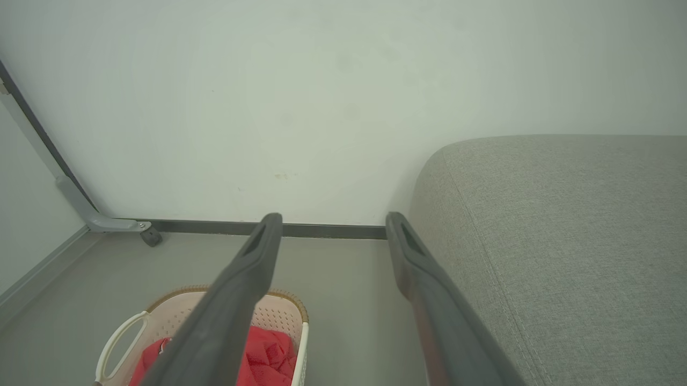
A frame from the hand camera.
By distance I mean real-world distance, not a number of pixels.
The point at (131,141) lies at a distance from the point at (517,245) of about 85.9 cm.
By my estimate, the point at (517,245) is 26.1 cm from the camera.
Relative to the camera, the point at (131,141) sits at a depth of 66.6 cm.
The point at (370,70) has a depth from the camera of 49.8 cm.
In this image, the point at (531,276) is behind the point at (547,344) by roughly 4.1 cm.
